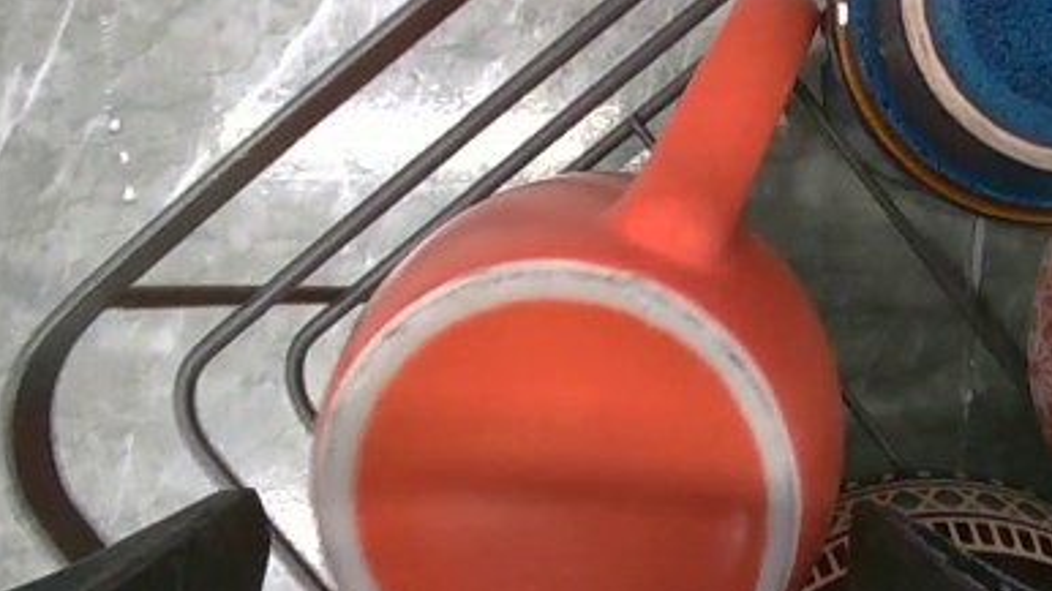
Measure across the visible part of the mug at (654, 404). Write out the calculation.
Real span ~ 6.0 cm
Edge pixels: (494, 200), (794, 581)
Span in the image = sqrt((794 - 494)**2 + (581 - 200)**2) = 485 px
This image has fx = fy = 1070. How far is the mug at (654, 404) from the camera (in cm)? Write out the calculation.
Distance from the camera = focal length * real span / span in the image = 1070 * 6.0 / 485 = 13.2 cm
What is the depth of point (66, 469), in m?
0.27
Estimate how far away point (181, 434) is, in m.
0.27
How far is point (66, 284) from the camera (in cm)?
26.3
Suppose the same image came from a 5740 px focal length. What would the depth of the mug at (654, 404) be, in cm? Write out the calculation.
Distance from the camera = focal length * real span / span in the image = 5740 * 6.0 / 485 = 71.0 cm
